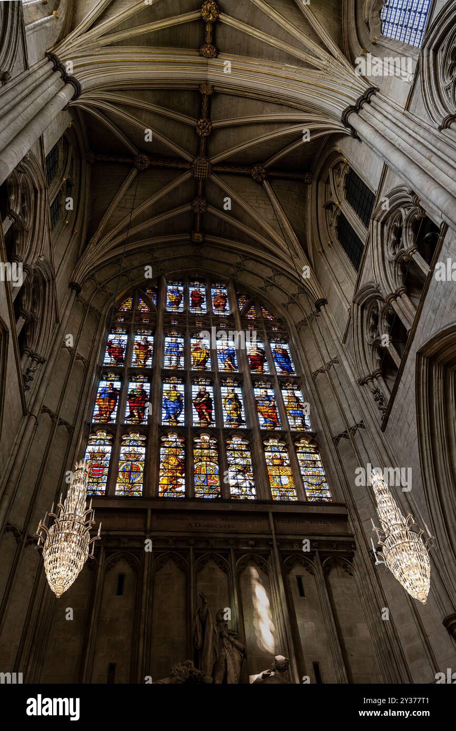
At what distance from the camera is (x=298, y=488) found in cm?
1264

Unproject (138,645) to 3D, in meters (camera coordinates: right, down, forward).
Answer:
(-1.49, 4.65, 9.36)

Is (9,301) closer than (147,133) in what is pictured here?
Yes

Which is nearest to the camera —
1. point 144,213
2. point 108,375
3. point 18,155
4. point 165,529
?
point 18,155

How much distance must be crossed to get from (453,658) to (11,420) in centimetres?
840

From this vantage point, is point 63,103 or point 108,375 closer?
point 63,103

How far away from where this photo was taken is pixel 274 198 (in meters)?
19.0

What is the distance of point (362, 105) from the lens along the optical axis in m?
12.6

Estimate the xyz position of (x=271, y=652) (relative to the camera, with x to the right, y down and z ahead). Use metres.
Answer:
(0.75, 4.88, 9.59)

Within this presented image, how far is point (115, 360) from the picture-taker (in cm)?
1581

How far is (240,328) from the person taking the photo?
57.8 feet

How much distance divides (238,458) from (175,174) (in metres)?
10.7

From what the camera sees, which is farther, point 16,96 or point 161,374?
point 161,374

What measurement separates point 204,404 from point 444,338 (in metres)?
6.82

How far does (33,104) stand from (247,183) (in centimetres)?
1005

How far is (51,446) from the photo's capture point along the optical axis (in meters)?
11.9

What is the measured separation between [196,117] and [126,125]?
87.1 inches

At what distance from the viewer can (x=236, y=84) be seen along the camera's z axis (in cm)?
1612

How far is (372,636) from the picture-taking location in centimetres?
1004

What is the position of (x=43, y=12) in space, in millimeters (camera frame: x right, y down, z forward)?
(-4087, -7853, 12531)

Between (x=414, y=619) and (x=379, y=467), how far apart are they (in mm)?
3013

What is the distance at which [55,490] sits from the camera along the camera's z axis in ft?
37.4

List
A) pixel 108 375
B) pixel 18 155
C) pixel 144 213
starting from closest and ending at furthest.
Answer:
pixel 18 155 < pixel 108 375 < pixel 144 213
